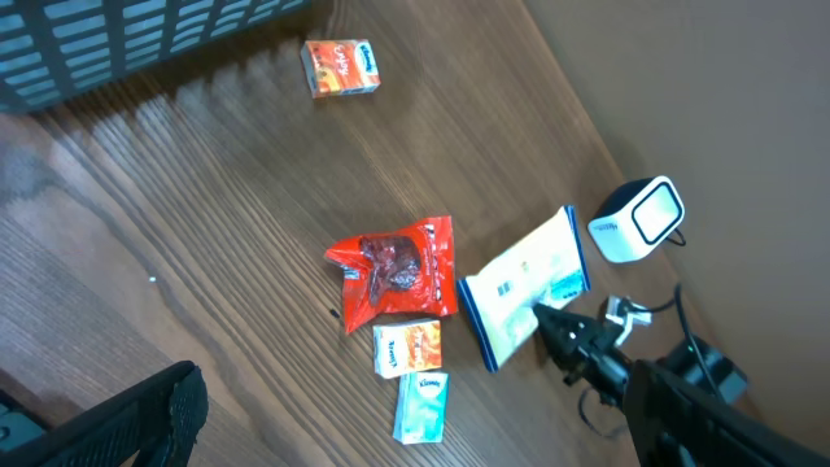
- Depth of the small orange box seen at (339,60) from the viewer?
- Approx. 43.6cm.
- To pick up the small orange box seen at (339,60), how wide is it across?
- Approx. 7.5cm.
